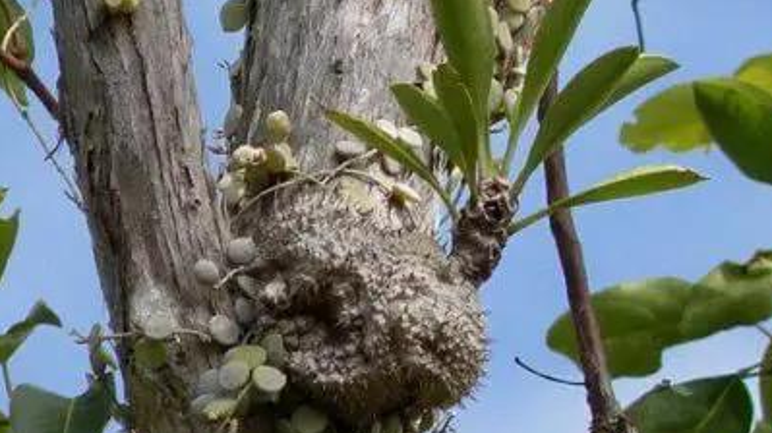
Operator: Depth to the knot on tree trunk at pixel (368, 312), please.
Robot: 104.6 centimeters.
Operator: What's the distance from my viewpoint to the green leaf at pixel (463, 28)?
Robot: 106.0 centimeters.
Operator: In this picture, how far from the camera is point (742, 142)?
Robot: 127.9 centimeters.
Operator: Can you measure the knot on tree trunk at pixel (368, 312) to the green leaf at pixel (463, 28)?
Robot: 11.1 centimeters.
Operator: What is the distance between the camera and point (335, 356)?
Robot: 104.7 centimeters.
